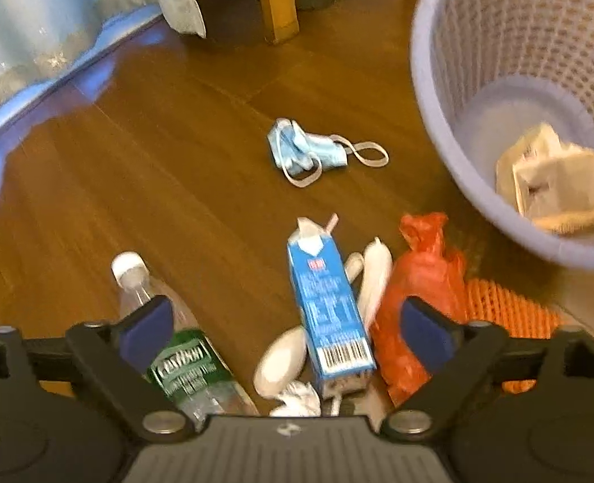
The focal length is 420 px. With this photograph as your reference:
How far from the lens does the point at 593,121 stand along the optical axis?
0.968ft

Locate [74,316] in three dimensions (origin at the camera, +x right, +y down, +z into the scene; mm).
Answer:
(-240, 86, 404)

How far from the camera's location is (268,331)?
372 mm

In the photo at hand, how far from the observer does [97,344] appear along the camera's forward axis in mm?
84

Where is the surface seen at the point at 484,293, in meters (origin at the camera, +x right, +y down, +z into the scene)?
(0.161, 0.047, 0.334)

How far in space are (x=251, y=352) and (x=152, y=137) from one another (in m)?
0.335

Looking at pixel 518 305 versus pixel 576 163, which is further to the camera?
pixel 518 305

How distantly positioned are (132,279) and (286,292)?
0.145m

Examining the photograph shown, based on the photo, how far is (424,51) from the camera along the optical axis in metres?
0.220

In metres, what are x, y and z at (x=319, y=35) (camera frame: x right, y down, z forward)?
(0.038, -0.328, 0.613)

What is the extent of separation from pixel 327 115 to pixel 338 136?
3.9 cm

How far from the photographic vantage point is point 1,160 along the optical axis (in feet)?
1.901

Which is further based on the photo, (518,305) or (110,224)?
(110,224)

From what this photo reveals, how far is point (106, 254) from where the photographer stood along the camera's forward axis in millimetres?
442

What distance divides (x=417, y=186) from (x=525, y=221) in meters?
0.238

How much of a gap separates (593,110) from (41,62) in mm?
793

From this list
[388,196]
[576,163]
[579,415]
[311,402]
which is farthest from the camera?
[388,196]

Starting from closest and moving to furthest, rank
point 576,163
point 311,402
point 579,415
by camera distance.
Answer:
point 579,415
point 576,163
point 311,402

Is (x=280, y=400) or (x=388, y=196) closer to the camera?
(x=280, y=400)

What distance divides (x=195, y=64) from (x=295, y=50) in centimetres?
16.6

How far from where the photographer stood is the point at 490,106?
13.41 inches

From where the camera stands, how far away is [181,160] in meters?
0.503

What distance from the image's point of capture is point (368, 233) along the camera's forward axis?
40.9cm
